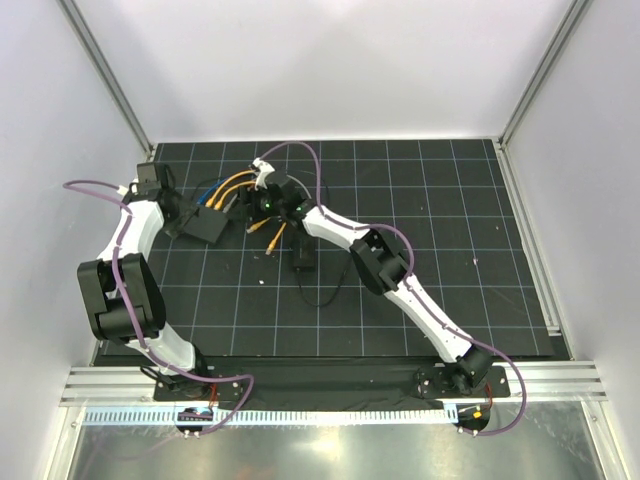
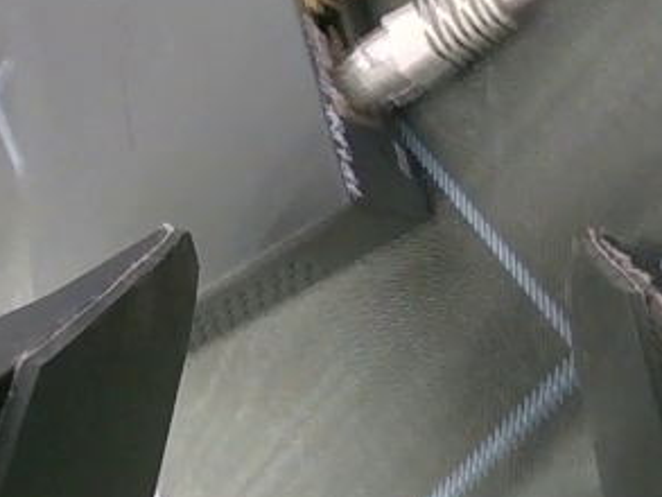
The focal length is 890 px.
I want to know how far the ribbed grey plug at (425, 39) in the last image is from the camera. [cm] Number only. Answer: 16.7
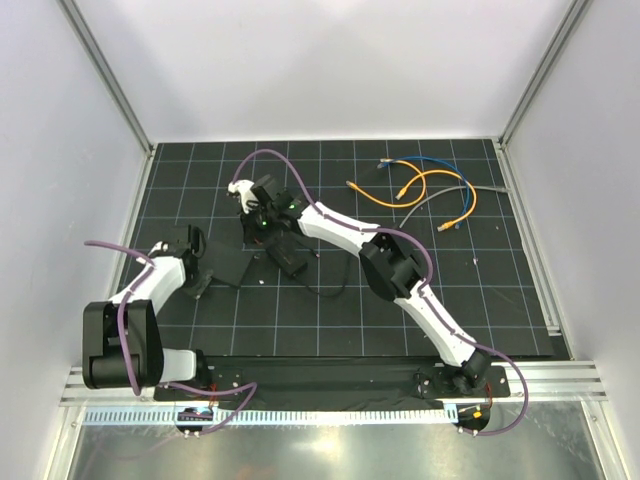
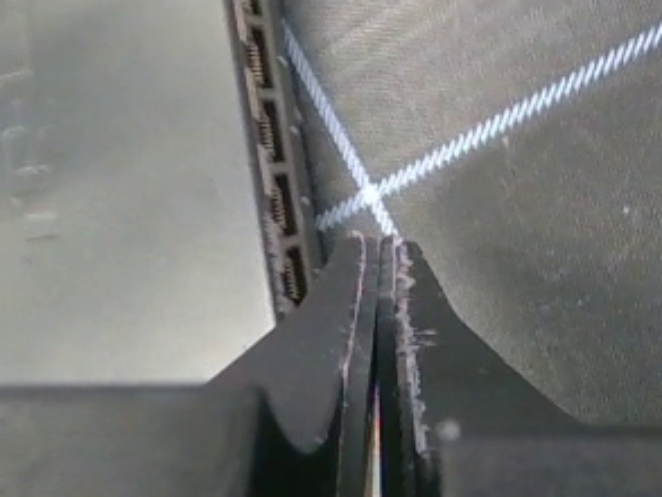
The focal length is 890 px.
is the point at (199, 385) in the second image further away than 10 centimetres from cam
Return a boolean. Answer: true
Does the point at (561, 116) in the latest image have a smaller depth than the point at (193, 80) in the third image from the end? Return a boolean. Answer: true
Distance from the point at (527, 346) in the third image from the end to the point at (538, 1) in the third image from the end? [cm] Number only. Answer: 6.5
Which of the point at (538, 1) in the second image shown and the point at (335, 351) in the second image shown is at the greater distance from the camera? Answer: point at (335, 351) in the second image shown
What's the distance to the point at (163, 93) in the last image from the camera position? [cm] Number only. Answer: 16.7
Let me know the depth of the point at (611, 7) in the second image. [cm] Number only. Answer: 15.4
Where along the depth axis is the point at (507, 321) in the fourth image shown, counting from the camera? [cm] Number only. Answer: 17.4
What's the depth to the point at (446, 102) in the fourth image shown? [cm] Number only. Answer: 17.2
